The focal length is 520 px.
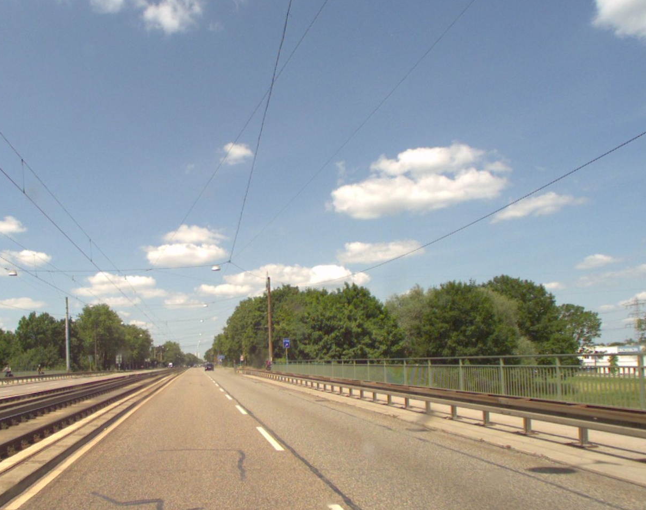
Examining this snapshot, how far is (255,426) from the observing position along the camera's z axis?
1110cm

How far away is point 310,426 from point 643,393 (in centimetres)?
675

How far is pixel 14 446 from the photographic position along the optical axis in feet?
24.8

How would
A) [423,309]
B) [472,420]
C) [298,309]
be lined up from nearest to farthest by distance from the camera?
[472,420]
[298,309]
[423,309]

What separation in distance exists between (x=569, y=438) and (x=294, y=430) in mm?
4708

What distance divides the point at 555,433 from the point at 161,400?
13282mm

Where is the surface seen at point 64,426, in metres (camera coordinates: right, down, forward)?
(-5.76, 3.71, 10.42)

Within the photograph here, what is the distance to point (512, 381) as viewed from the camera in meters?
16.8

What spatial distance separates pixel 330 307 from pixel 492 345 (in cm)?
2487

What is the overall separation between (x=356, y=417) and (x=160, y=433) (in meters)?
5.47

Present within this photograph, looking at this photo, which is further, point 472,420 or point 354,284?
point 354,284

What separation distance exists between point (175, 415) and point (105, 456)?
616cm

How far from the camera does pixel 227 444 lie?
8723 mm

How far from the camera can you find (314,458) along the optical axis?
7640mm

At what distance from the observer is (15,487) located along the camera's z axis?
4892 millimetres

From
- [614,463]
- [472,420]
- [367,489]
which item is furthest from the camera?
[472,420]

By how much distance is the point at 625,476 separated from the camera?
6.95m

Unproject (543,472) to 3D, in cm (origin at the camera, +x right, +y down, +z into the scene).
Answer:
(273, 277, 724)

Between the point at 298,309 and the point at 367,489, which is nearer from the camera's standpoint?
the point at 367,489

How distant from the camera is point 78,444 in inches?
313

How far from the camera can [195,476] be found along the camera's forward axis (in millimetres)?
6307

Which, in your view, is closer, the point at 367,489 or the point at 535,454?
the point at 367,489

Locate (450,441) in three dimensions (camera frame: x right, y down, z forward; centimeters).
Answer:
(217, 326, 968)
